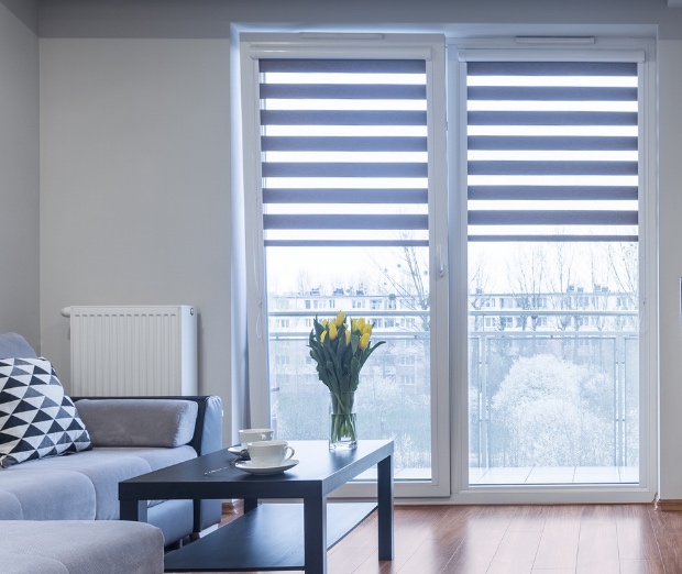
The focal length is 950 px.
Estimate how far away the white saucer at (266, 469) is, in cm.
271.9
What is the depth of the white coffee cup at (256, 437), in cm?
305.9
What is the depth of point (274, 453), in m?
2.756
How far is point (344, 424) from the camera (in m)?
3.344
